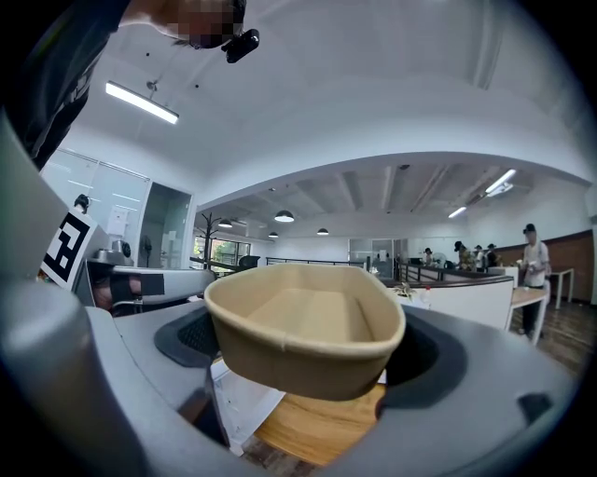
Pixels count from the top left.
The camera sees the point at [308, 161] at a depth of 1.5 metres.
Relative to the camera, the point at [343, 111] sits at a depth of 1.4 metres.
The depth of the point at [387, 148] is 1.1 metres.
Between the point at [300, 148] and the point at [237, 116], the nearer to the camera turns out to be the point at [300, 148].
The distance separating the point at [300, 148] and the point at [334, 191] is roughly 3.5 metres.
